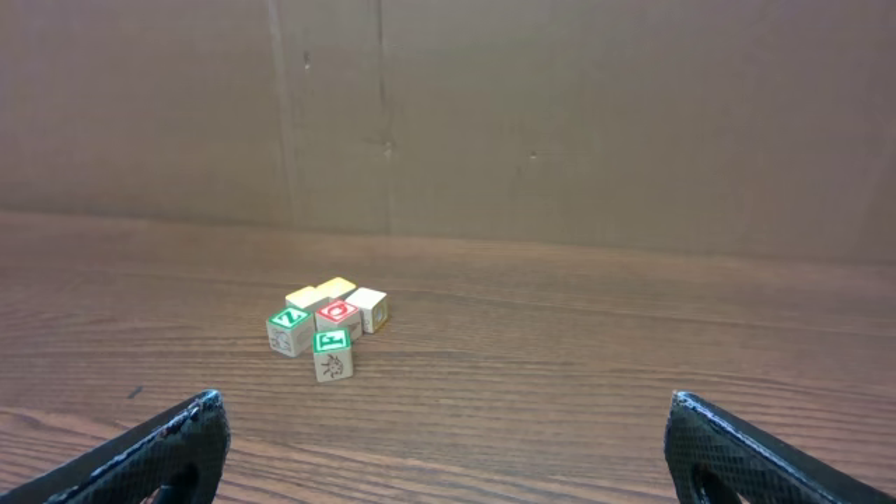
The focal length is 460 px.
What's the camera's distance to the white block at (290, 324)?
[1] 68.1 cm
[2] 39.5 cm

[2] 39.5 cm

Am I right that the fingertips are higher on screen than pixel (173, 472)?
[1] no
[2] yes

[2] yes

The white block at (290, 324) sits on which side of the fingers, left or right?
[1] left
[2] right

[1] left

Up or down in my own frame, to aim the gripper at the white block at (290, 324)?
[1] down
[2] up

[1] down

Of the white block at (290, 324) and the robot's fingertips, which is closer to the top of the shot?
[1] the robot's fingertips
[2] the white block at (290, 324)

[2] the white block at (290, 324)

